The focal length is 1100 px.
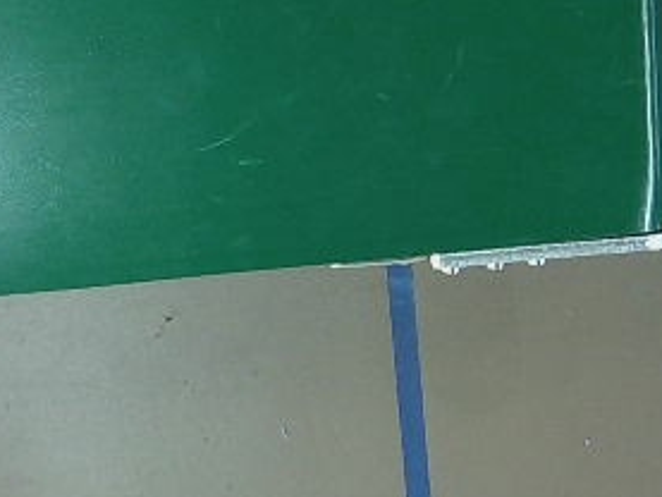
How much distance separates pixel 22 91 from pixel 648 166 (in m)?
0.198

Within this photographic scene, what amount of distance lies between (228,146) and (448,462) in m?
0.175

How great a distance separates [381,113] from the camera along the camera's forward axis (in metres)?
0.344

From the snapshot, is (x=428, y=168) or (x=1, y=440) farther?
(x=1, y=440)

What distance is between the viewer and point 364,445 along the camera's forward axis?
449 mm

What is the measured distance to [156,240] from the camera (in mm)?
357

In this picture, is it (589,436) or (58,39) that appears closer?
(58,39)

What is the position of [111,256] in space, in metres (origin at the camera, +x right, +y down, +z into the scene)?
(-0.071, 0.003, 0.358)

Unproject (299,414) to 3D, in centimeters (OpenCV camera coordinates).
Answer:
(-1.2, 6.6, 44.6)

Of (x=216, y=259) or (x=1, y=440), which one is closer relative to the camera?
(x=216, y=259)

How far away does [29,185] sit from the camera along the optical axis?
354mm

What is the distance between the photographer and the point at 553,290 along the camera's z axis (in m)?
0.429

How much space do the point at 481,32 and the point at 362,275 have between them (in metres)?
0.126

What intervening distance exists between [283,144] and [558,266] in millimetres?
135

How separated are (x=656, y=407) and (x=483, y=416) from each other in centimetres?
6.9

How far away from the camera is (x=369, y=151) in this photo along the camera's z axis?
13.65 inches

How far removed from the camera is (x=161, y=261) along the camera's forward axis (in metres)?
0.358

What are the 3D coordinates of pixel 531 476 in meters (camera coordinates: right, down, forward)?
(0.081, 0.092, 0.450)

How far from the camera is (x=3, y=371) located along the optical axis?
1.459 feet

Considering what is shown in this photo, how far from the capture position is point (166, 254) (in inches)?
14.07
